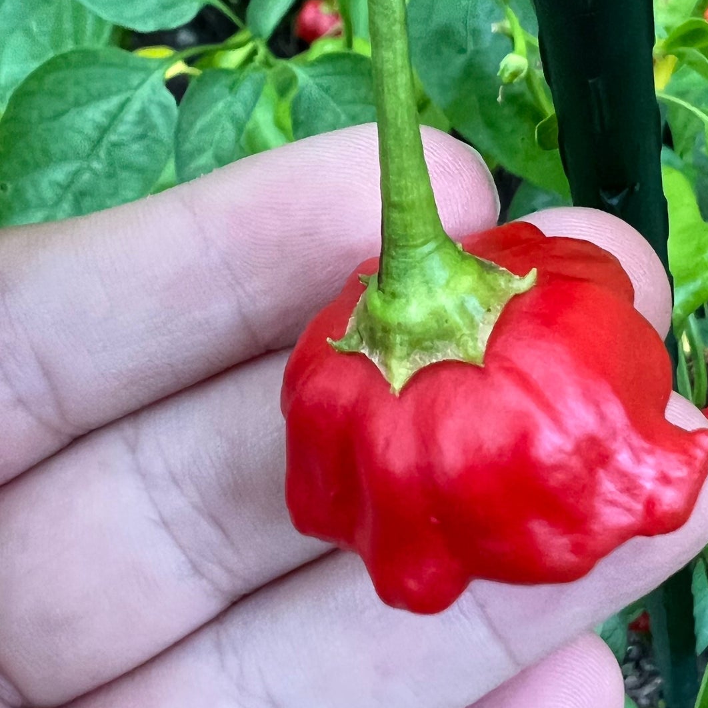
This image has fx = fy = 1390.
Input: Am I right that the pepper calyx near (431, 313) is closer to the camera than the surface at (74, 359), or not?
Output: Yes.
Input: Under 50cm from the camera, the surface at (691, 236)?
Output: Yes.
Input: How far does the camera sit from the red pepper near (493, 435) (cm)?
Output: 14.7
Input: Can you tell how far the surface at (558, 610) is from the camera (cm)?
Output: 20.5
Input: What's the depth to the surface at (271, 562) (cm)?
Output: 22.2
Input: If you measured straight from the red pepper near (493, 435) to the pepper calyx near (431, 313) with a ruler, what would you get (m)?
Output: 0.016
